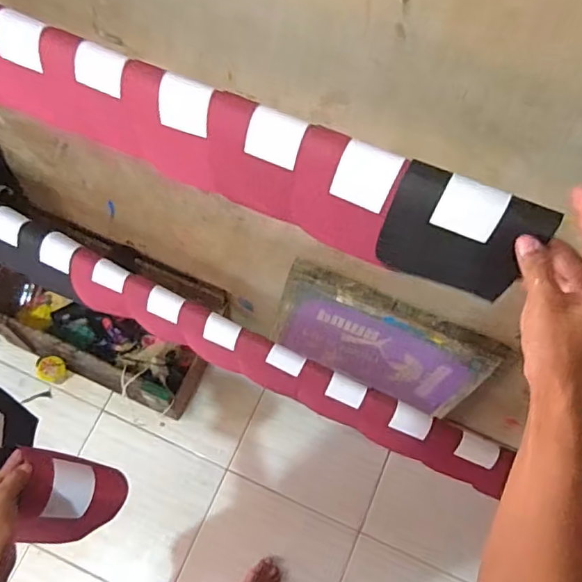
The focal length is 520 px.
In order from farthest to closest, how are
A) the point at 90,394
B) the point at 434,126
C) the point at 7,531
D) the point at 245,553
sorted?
the point at 90,394, the point at 245,553, the point at 434,126, the point at 7,531

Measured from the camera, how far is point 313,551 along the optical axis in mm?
1380

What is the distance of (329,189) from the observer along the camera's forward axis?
0.509m

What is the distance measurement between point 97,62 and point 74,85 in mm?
49

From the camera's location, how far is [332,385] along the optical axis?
73.4 centimetres

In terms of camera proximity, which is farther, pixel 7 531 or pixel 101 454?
pixel 101 454

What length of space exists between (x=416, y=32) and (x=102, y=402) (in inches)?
51.14

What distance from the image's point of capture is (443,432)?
2.323 ft

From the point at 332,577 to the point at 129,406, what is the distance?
0.735 meters

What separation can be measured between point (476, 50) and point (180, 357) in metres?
1.054

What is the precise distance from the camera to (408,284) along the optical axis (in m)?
1.065

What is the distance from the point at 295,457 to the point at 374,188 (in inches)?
44.49

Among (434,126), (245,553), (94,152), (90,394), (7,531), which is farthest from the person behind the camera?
(90,394)

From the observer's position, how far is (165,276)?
4.637 feet

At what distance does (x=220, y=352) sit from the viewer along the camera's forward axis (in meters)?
0.767

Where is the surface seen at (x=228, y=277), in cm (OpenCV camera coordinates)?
(-16.4, -3.1, 134.7)

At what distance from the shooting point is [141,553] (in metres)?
1.304

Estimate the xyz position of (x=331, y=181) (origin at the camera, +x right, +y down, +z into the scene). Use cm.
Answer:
(3.4, -9.7, 50.5)

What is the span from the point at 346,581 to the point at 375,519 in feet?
0.596

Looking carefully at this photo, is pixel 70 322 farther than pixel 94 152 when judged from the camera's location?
Yes

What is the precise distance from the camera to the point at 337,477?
1.457 m

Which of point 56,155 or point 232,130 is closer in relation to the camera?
point 232,130

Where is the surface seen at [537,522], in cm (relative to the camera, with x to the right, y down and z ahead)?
(18.3, 17.5, 39.6)
